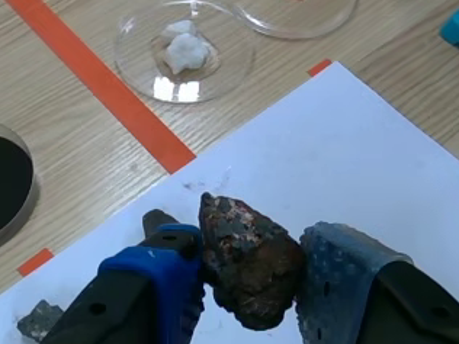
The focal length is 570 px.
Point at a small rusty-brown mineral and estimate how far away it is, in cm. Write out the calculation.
Position in the image: (253, 261)
Endpoints: (204, 239), (293, 295)
Size in pixels = √((293 - 204)² + (295 - 239)²) = 105 px
Physical size ≈ 2.7 cm
Distance = focal length · physical size / size in pixels = 570 · 2.7 / 105 = 14.7 cm
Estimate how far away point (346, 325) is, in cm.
12.2
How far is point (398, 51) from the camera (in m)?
0.379
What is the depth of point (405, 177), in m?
0.335
